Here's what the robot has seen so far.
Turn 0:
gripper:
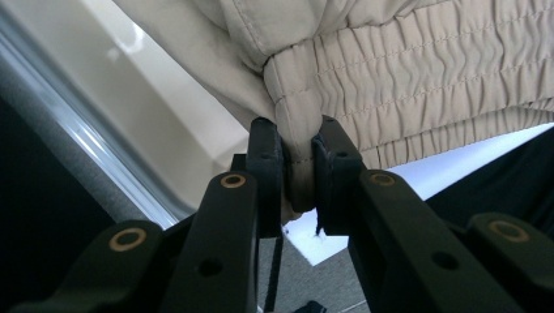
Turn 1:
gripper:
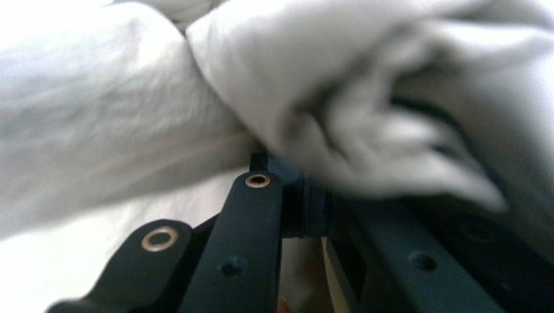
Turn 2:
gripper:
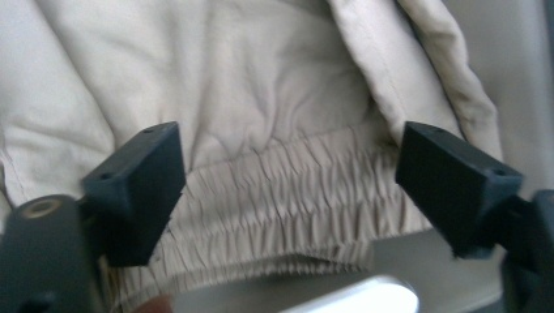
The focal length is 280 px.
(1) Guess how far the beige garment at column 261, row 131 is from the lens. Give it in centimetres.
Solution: 14.4 cm
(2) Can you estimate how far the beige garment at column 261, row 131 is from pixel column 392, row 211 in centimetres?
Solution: 7.4 cm
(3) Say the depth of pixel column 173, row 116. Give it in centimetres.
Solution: 14.0 cm
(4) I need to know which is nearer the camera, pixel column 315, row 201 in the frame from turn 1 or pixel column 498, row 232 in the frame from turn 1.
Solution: pixel column 498, row 232 in the frame from turn 1
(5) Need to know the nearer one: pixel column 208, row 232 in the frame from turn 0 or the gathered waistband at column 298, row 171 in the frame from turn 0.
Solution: pixel column 208, row 232 in the frame from turn 0
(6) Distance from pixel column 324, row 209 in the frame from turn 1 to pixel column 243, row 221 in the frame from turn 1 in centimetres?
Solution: 3.9 cm
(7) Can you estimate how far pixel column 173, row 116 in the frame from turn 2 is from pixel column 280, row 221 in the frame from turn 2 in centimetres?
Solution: 7.5 cm
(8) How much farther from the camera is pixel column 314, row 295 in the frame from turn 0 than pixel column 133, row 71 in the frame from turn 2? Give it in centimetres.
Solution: 97.4 cm
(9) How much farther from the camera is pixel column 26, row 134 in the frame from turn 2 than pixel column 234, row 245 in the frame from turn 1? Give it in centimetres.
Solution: 5.7 cm
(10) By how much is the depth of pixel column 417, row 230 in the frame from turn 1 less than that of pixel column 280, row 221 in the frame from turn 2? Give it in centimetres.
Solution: 8.4 cm
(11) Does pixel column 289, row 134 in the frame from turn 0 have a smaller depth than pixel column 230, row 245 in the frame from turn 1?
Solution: no
